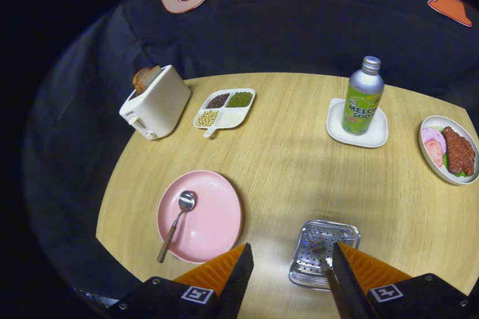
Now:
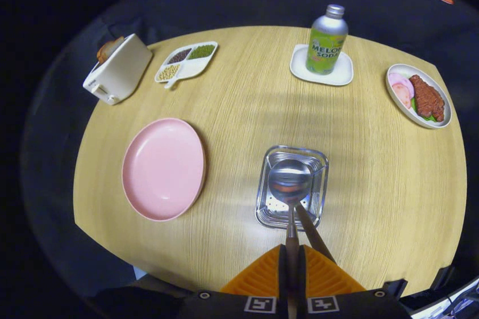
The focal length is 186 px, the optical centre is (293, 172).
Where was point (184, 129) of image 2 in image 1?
[222, 183]
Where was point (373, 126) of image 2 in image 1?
[405, 188]
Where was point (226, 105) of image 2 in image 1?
[265, 163]
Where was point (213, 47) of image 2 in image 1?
[251, 95]
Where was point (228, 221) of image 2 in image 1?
[258, 273]
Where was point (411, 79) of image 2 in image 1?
[443, 132]
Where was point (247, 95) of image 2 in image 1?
[285, 155]
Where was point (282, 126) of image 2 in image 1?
[318, 192]
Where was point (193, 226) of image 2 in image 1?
hidden
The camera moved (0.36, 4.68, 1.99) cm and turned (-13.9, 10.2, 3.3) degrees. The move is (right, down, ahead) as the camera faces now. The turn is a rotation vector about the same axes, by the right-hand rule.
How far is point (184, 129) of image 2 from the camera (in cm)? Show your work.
Same point in image 1: (222, 183)
Lens distortion: too large to triangulate
Depth ~ 29.7 cm
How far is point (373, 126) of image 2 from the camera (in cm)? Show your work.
Same point in image 1: (405, 188)
Lens distortion: too large to triangulate
Depth ~ 32.4 cm
